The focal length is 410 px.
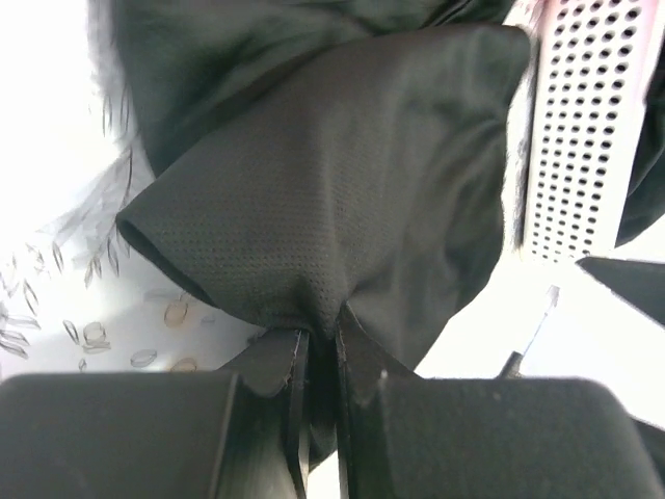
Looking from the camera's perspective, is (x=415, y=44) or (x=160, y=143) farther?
(x=415, y=44)

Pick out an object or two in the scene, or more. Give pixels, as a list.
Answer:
- black fabric (343,187)

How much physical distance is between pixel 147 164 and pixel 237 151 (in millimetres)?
30

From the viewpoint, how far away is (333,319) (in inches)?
4.43

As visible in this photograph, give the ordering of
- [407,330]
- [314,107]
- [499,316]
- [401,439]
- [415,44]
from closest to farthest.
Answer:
[401,439]
[314,107]
[415,44]
[407,330]
[499,316]

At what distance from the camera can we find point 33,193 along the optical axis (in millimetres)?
104

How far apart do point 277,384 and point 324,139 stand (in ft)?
0.279

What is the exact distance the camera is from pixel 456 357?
38.0 cm

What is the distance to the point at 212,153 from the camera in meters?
0.116

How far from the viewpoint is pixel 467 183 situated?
271 mm

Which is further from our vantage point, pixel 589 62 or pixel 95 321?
pixel 589 62

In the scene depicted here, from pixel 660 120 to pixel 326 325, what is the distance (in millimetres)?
329

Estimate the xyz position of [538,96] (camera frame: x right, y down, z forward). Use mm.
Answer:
(190, -139, 357)

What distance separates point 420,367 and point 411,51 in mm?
232

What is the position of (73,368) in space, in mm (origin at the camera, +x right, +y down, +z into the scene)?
(-75, 35, 121)

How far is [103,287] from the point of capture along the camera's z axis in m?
0.123

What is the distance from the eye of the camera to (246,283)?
10.5 cm

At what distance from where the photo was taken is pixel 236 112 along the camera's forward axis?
0.443 feet
